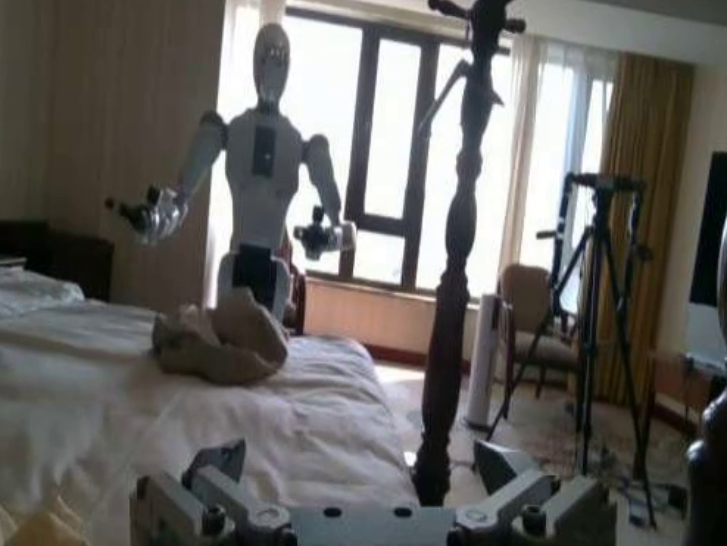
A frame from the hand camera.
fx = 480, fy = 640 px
> Where along the depth axis is pixel (548,408), counting from the camera (feet)? No need to be exact. Return JSON.
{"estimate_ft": 13}
> For this image, determine the depth of pixel (389,218). I need it in feet. No need to be exact. Return JSON.
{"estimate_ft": 15}
> Compare the depth of pixel (483,72) and pixel (570,122). Which is farther? Return JSON.
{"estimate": "pixel (570,122)"}
> Assess if pixel (96,41) is at a larger distance from the camera than pixel (231,356). Return JSON.
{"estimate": true}
> Find the distance between pixel (68,467) and the camera. I need it in feet. No need to be exact. Return JSON.
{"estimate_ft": 2}
> In the actual world, pixel (570,122) is how far from pixel (548,408) (feet)? No need to be exact. Return JSON.
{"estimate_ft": 7}
